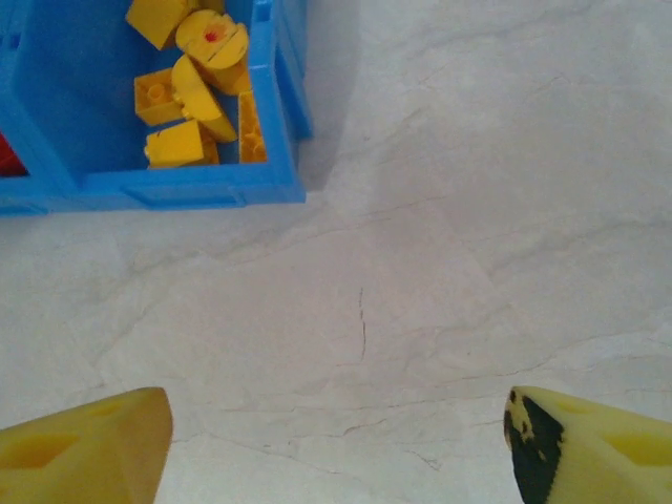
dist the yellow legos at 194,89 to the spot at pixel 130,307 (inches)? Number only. 6.4
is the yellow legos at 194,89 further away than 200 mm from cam yes
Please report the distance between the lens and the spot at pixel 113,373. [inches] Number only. 11.2
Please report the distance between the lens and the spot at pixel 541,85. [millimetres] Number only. 288
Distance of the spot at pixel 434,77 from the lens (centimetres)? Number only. 30.4
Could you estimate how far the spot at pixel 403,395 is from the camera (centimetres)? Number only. 25.1
